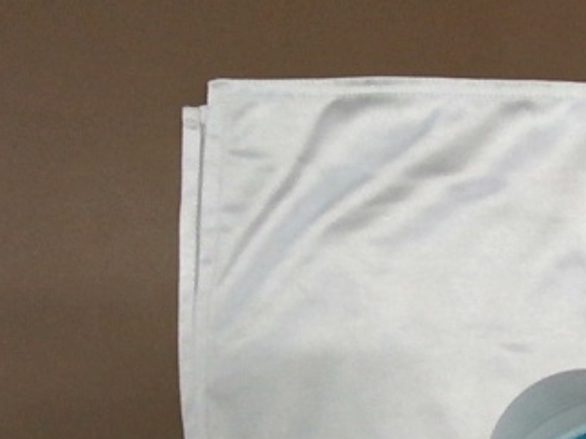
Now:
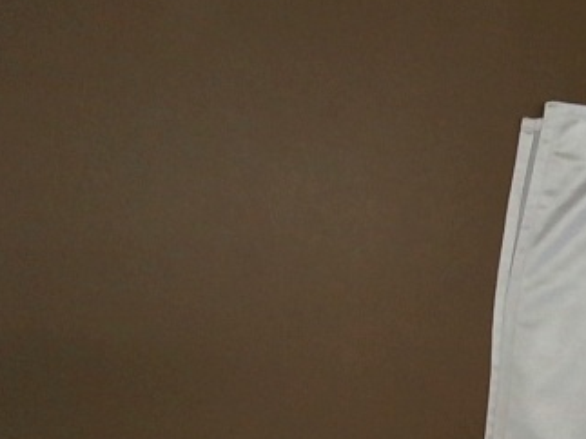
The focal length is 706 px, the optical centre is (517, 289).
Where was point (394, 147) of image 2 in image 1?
[7, 169]
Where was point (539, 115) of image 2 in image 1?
[203, 100]
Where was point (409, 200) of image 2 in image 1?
[38, 241]
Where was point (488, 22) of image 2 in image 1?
out of view
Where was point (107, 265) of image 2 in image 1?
out of view
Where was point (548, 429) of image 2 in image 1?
out of view
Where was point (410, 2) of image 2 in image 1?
out of view
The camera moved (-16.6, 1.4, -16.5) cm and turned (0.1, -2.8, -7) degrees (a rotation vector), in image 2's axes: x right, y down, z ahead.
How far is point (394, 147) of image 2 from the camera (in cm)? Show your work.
Match in image 1: (7, 169)
Lens distortion: too large to triangulate
Depth by eye ≈ 58.8 cm
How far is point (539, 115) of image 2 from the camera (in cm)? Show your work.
Match in image 1: (203, 100)
Lens distortion: small
Without the rotation = (203, 100) rotated by (-0.1, 2.8, 7) degrees = (268, 71)
Parallax in x = 268 - 539 = -271 px
Pixels from centre = 268 - 517 = -249 px
Depth = (focal length * move right - pixels from centre * move ahead) / parallax = (706 * (-16.6) - (-249) * (-16.5)) / (-271) = (-11719.6 - 4108.5) / (-271) = -15828.1 / (-271) = 58.4 cm
